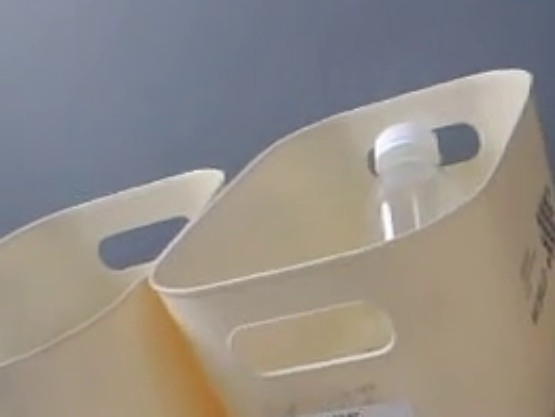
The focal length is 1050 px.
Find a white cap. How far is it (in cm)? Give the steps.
Pixel: (402, 143)
Endpoints: (375, 149), (436, 142)
Apparent span = sqrt((436 - 375)^2 + (149 - 142)^2) = 61 px
Real span ≈ 3.9 cm
Distance from the camera = focal length * real span / apparent span = 1050 * 3.9 / 61 = 67.1 cm
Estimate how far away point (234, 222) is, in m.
0.598
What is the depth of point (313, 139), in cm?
67.1
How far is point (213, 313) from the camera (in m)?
0.471
